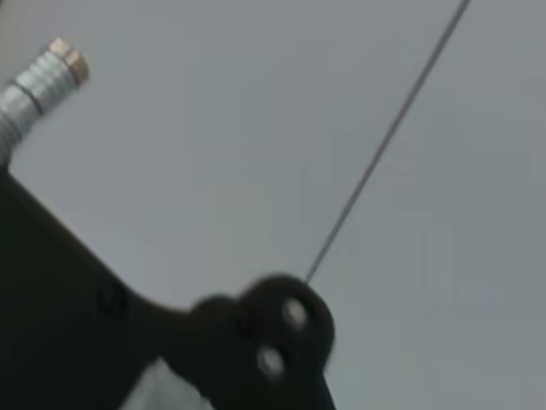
Input: Tell me how far into the scene the point at (161, 383) sits, measured from the camera. I need it in millimetres. Just the number.
Output: 123
Input: please estimate depth for the point at (416, 387)
I need it in millimetres. Just the number.
Output: 487
Input: The point at (442, 169) from the point at (416, 387), distance, in millimetres? Just the number.
Output: 88
Input: Checking: how far is the point at (291, 46) from my camera right now, in millimetres? Just the number.
Output: 575
